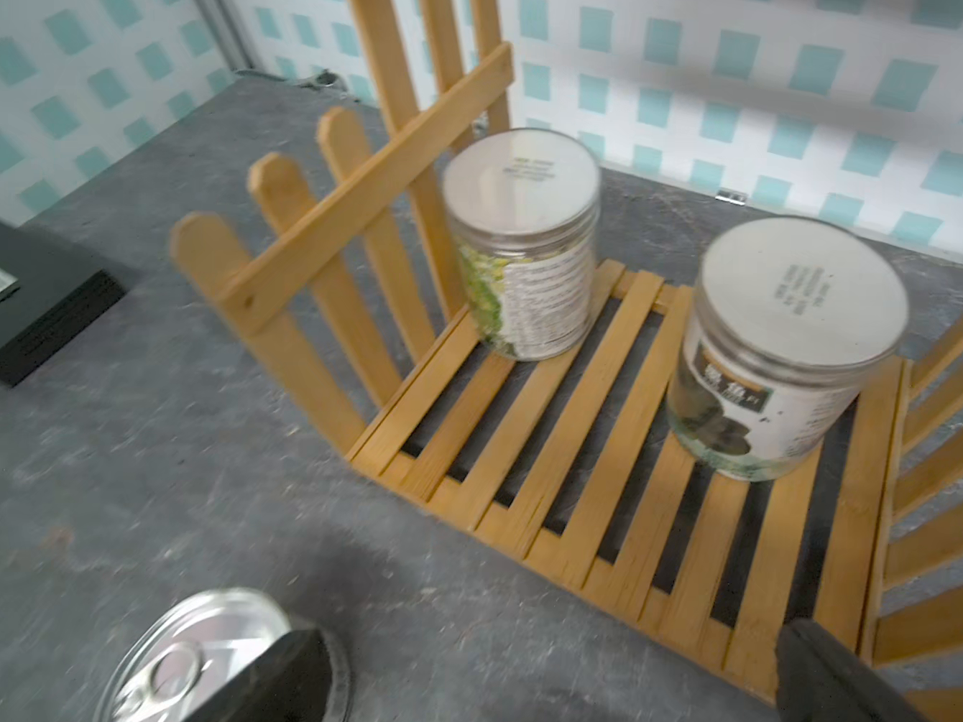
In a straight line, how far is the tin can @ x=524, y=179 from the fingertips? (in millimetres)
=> 226
